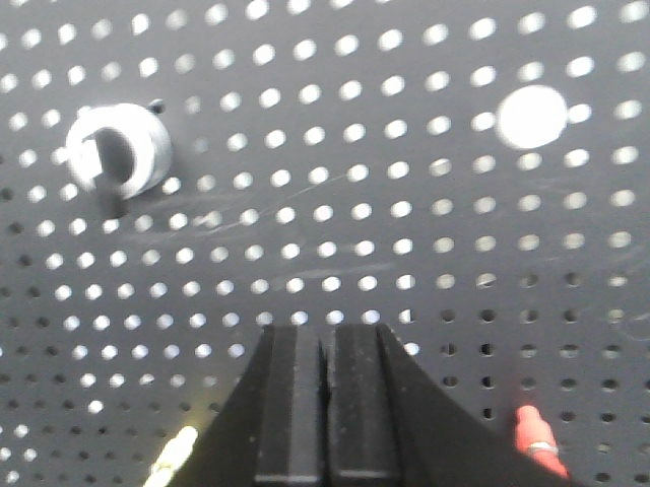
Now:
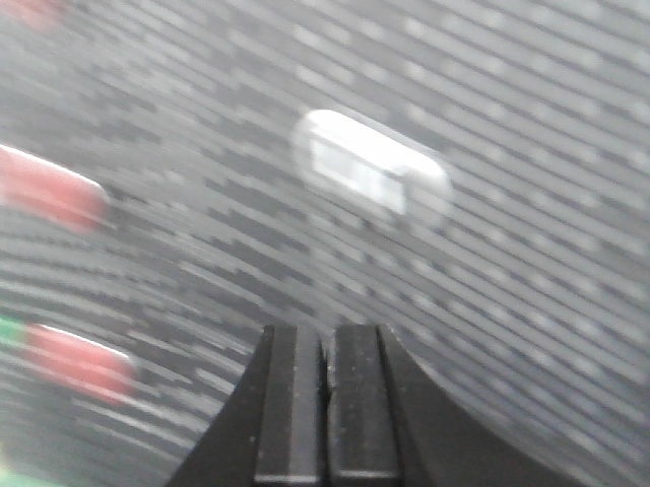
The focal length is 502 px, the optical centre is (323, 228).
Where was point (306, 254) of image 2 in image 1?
[25, 229]
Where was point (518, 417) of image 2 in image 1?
hidden
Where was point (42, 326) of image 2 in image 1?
out of view
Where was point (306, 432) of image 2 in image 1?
on the gripper
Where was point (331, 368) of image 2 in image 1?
on the gripper
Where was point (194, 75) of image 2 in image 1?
out of view
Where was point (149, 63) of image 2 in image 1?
out of view
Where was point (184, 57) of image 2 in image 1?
out of view
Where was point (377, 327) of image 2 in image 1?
on the gripper
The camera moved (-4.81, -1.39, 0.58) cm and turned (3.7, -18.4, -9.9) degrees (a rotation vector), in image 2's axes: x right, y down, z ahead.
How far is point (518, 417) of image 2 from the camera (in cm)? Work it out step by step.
Same point in image 1: hidden, so can't triangulate
Estimated depth ≈ 23.7 cm
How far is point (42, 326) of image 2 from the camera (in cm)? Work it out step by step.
Same point in image 1: out of view, so can't triangulate
Estimated depth ≈ 33.4 cm
